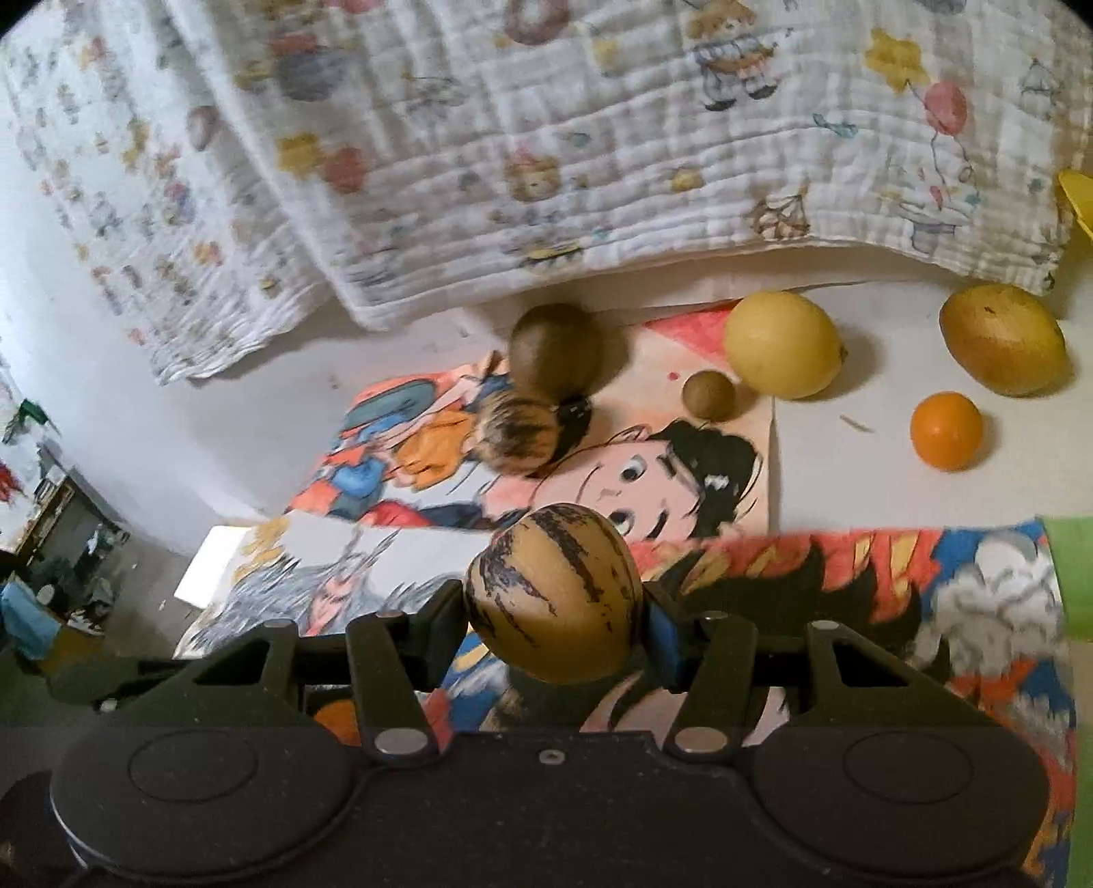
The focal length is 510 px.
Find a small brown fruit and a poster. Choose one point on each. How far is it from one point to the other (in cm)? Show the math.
Small brown fruit: pixel (708, 393), depth ≈ 24.9 cm
Poster: pixel (684, 473), depth ≈ 24.8 cm
Offset across the image ≈ 4.2 cm
Depth offset = 24.9 - 24.8 = 0.1 cm
Straight-line distance = sqrt(offset across the image^2 + depth offset^2) = sqrt(4.2^2 + 0.1^2) = 4.2 cm
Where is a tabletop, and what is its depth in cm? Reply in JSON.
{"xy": [854, 479], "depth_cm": 20.0}
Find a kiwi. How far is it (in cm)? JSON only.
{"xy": [558, 350], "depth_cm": 30.7}
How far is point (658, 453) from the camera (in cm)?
26.6
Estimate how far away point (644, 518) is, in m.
0.24
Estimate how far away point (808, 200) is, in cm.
19.8
